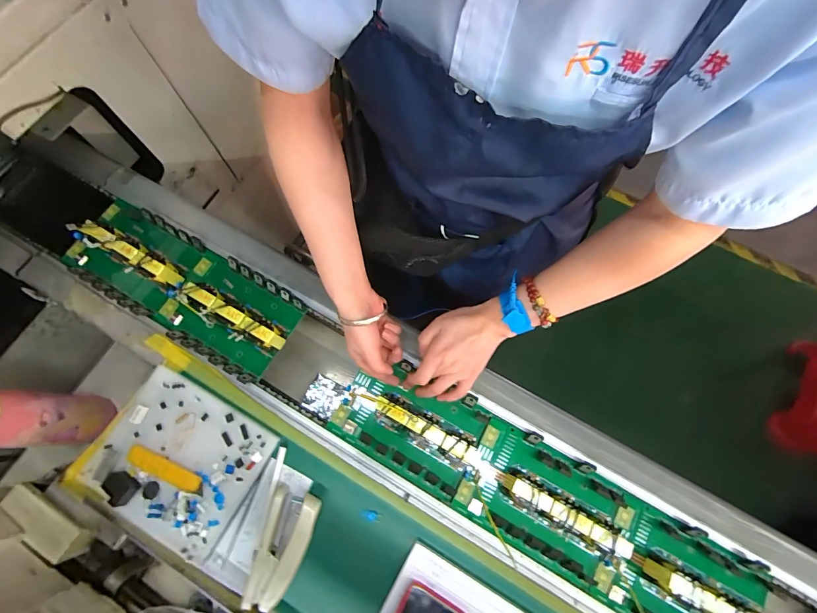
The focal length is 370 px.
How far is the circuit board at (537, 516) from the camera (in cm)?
43.3
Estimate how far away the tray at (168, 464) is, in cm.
44.6
